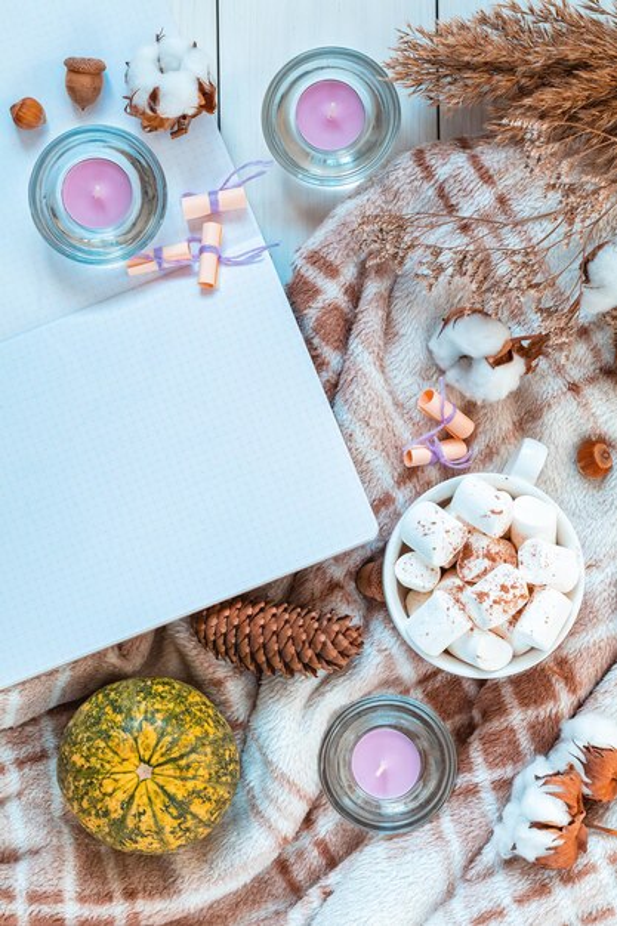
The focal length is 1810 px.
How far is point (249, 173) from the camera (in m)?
1.011
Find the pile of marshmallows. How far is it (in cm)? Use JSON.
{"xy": [484, 576], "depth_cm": 95.8}
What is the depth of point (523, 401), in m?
1.009
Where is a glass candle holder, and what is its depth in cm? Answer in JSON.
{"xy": [330, 117], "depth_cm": 99.8}
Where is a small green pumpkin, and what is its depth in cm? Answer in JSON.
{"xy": [148, 765], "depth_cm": 93.4}
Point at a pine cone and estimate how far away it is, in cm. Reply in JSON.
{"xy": [277, 636], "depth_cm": 96.5}
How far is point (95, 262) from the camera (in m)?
0.955
